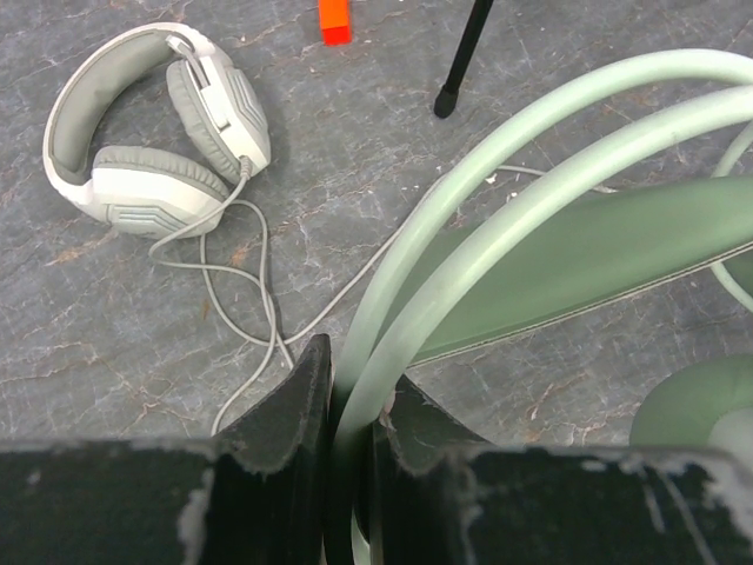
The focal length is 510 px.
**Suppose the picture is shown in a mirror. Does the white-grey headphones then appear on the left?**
No

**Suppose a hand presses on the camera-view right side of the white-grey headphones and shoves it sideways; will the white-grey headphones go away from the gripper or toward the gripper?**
Away from the gripper

